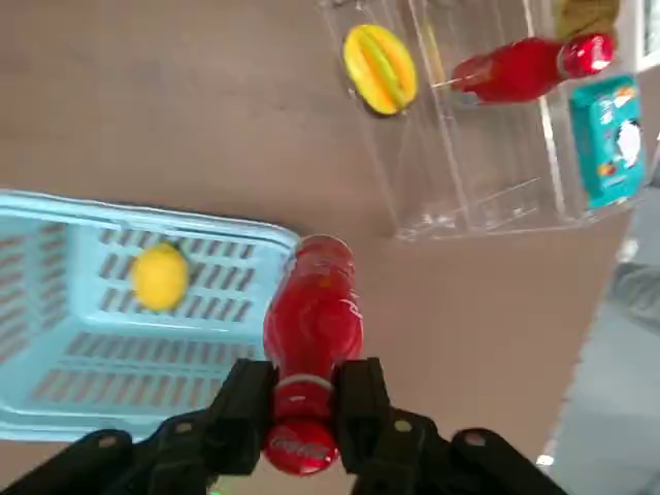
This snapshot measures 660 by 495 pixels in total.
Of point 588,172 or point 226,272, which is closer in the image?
point 588,172

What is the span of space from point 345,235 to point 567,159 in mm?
276

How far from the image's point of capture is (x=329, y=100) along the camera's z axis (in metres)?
0.50

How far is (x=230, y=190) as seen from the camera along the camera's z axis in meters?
0.51

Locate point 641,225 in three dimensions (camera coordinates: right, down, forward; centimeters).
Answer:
(113.1, -9.7, 144.7)

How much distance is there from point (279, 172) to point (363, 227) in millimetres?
135

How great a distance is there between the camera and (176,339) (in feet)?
1.76

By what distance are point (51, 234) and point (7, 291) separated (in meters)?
0.08

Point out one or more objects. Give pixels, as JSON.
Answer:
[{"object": "red drink bottle", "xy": [310, 330]}]

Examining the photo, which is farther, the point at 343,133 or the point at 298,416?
the point at 343,133

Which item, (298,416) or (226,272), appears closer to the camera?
(298,416)

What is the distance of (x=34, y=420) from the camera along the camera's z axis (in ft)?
1.23

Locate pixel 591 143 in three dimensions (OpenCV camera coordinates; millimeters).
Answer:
(244, -102, 374)

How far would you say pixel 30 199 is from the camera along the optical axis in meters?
0.32

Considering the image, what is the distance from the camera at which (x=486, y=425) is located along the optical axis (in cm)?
68.5

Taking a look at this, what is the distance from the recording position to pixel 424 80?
0.51m

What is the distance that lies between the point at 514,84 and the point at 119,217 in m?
0.35

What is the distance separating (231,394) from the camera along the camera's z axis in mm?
115
